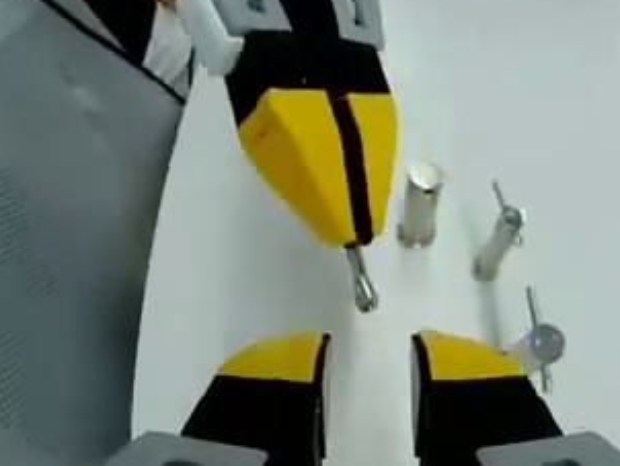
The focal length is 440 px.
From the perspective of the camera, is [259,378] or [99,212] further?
[99,212]

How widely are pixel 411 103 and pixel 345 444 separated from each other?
0.253m

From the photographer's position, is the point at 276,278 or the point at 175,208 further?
the point at 175,208

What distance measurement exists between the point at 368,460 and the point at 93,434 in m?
0.180

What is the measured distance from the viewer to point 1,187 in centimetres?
22.3

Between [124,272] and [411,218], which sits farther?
[124,272]

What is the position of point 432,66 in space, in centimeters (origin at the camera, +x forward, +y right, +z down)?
(35.2, 10.7, -14.3)

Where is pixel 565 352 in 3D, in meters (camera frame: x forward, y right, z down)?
(0.222, 0.146, 0.078)

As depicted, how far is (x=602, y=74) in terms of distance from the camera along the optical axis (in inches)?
13.01

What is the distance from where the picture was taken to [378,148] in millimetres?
134

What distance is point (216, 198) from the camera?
303 millimetres

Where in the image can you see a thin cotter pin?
(364, 284)

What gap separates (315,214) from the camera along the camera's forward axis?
0.127 meters

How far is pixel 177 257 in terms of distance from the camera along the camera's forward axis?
0.926 ft

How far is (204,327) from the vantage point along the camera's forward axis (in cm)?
25.7

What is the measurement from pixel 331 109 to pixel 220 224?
0.174 meters

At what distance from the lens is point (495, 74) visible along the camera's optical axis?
340 mm

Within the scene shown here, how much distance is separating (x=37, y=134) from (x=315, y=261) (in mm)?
203
